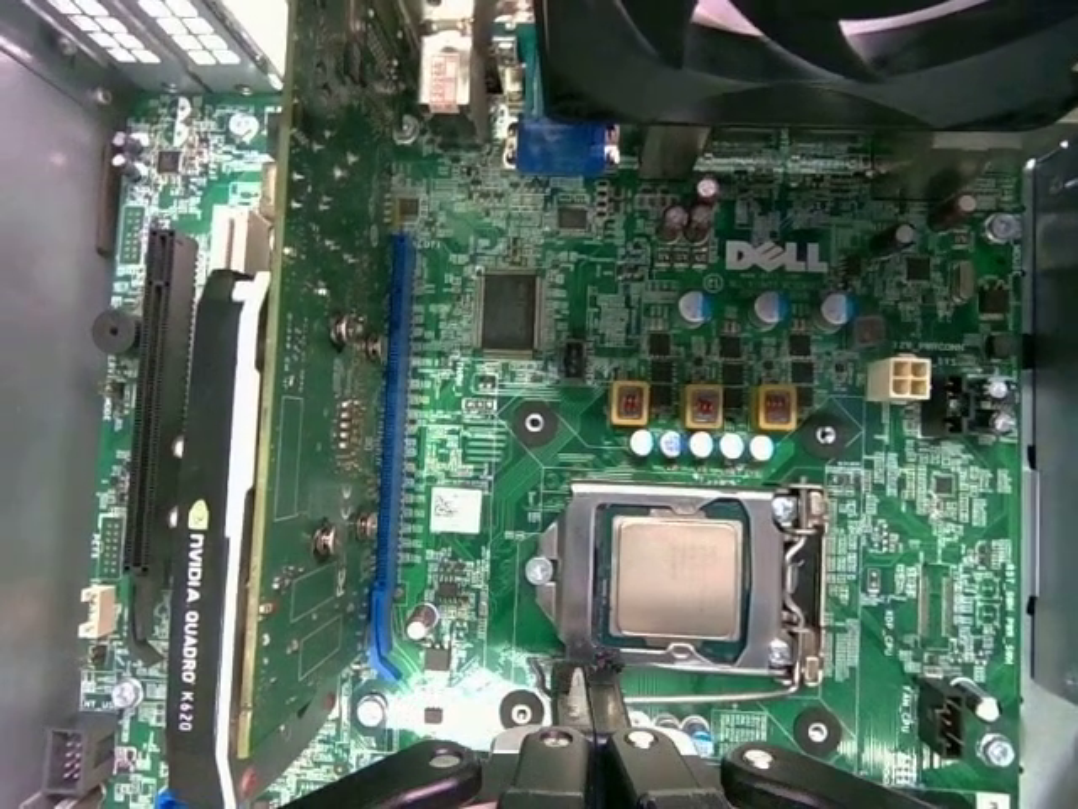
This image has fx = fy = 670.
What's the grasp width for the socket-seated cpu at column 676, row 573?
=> approximately 1.3 inches
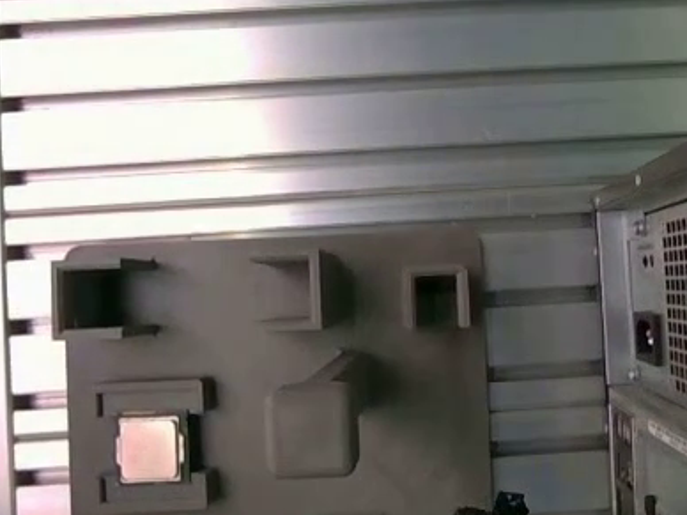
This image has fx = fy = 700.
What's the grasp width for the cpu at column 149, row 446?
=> approximately 1.4 inches
